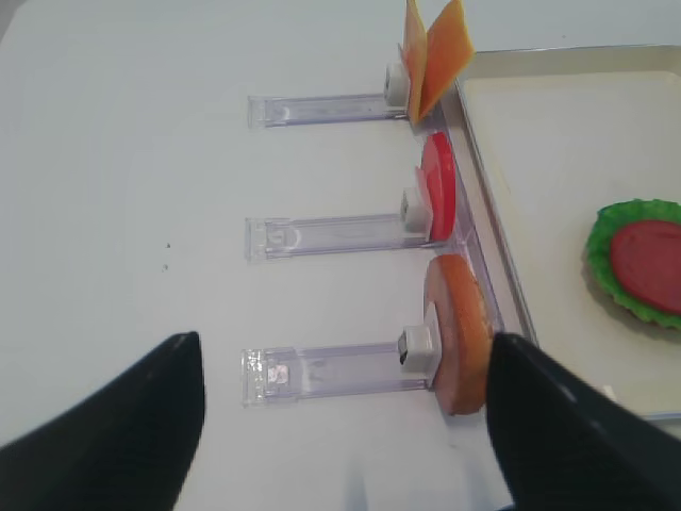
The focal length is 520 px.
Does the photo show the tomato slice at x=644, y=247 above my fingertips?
Yes.
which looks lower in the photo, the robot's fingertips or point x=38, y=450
In the photo, point x=38, y=450 appears lower than the robot's fingertips.
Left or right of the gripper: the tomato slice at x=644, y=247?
I'd say right.
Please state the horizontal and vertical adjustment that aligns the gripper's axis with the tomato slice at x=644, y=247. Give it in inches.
You'd move 8.7 in to the right and 3.1 in down.
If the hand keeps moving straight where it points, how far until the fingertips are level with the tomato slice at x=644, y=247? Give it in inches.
Close to 9.7 in.
